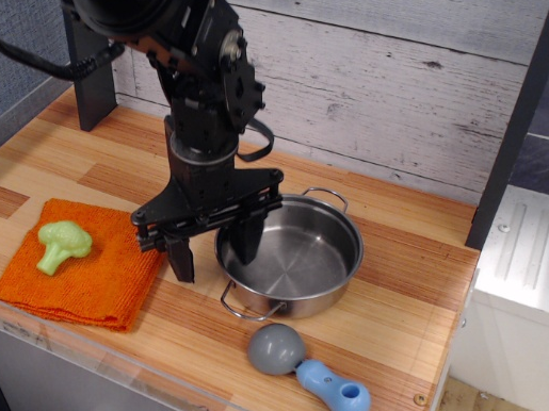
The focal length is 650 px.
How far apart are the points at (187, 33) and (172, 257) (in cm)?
16.1
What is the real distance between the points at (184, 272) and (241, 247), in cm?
4.7
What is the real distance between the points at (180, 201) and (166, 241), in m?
0.026
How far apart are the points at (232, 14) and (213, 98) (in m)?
0.048
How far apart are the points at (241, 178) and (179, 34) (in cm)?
14.8
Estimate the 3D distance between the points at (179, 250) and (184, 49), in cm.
15.6
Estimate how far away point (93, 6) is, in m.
0.255
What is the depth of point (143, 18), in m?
0.250
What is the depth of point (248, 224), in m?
0.424
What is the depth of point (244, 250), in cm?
44.8
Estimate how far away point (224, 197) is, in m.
0.402
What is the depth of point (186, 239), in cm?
41.0
